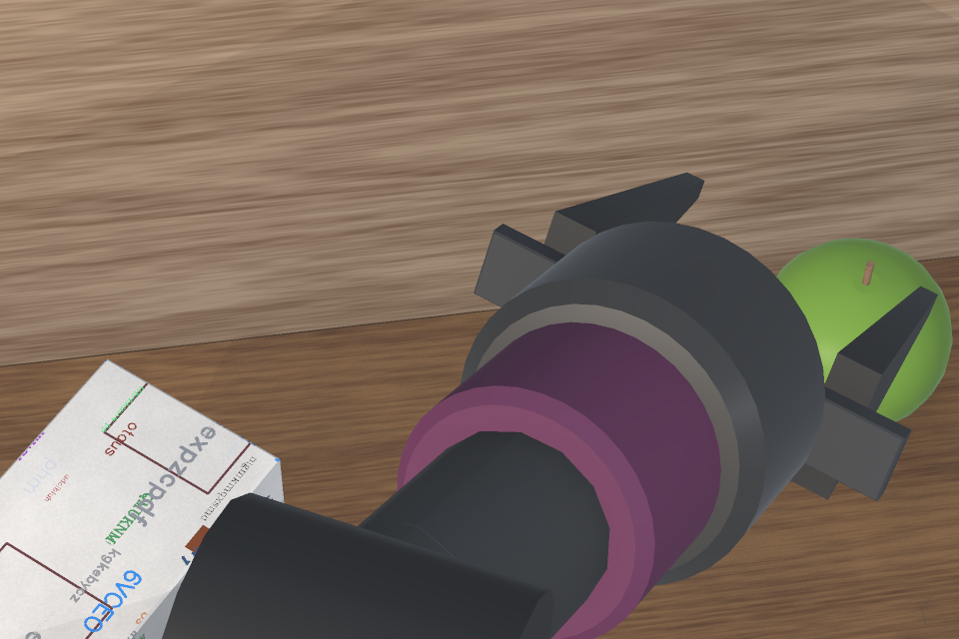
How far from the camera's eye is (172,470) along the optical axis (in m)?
0.74

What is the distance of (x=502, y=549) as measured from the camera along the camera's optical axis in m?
0.48

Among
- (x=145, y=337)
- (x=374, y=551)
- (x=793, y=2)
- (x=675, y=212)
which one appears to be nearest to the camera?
(x=374, y=551)

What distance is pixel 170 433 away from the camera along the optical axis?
0.75 m

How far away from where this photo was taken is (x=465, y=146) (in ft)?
3.47

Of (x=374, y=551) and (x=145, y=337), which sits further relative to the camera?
(x=145, y=337)

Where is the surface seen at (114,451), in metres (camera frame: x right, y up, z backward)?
(-0.108, -0.039, -0.742)

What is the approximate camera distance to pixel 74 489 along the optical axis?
73.4 cm

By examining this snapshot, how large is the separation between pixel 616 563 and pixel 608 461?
22mm

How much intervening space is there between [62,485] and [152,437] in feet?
0.10

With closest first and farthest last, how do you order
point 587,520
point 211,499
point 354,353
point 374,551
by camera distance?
1. point 374,551
2. point 587,520
3. point 211,499
4. point 354,353

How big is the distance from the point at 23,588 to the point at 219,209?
374 millimetres

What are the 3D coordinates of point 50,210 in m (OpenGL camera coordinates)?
(-0.180, 0.046, -1.051)

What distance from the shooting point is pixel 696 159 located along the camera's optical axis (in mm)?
1088

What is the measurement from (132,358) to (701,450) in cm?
36.4

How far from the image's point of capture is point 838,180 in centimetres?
111.7

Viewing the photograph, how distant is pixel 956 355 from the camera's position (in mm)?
860

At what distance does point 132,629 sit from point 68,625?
0.060 feet

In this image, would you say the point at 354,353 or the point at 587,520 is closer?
the point at 587,520

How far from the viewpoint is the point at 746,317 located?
0.55 meters

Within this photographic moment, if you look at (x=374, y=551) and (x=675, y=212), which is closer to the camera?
(x=374, y=551)

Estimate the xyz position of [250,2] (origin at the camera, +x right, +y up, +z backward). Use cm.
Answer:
(-8.8, 12.2, -96.5)

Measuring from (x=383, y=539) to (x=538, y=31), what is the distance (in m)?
0.57
